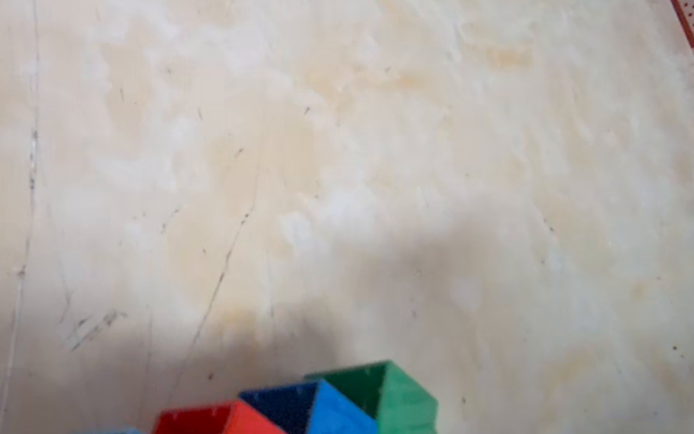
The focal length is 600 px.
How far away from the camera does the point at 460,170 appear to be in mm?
276

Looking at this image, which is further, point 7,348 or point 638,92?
point 638,92

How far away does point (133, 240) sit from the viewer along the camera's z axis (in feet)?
0.483

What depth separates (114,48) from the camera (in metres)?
0.160

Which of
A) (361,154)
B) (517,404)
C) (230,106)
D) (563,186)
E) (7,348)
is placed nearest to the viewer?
(7,348)

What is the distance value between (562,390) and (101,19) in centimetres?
22.7

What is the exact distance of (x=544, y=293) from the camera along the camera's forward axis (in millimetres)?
295

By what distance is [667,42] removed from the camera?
0.560m

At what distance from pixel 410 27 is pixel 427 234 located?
0.092m

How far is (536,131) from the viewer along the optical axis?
34.0cm

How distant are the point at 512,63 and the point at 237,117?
0.199 meters

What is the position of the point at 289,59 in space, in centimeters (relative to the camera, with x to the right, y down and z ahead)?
(-2.2, -5.2, 21.5)

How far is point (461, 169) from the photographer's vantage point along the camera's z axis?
27.7cm

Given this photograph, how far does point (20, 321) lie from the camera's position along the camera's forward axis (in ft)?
0.393

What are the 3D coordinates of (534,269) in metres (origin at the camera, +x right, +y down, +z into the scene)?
(0.075, 0.021, 0.294)

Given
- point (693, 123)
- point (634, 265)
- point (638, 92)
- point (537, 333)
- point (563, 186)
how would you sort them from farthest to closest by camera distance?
point (693, 123) → point (638, 92) → point (634, 265) → point (563, 186) → point (537, 333)

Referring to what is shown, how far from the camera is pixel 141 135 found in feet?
0.519

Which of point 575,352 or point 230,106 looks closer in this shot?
point 230,106

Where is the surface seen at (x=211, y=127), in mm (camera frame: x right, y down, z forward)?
(-41, -25, 179)

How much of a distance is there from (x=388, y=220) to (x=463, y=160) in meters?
0.066

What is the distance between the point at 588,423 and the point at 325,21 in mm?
188

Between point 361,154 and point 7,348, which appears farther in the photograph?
point 361,154

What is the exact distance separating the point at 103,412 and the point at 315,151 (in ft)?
0.367
